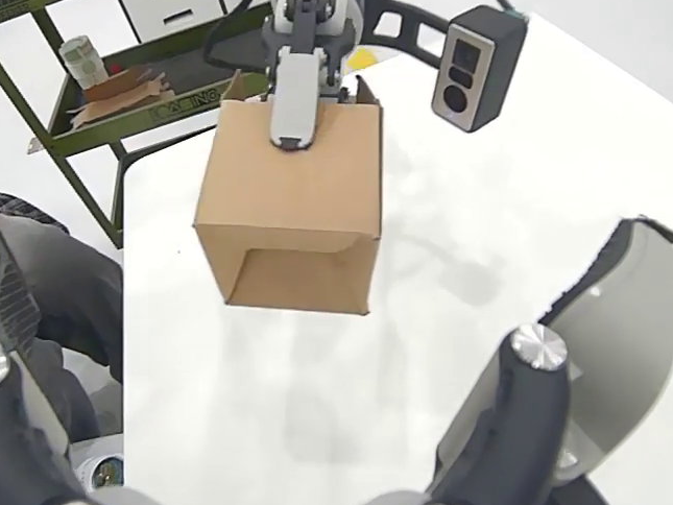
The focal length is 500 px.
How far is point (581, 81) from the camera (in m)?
0.536
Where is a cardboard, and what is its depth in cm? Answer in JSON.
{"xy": [286, 229], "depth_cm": 21.4}
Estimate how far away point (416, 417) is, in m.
0.363
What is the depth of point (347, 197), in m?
0.220
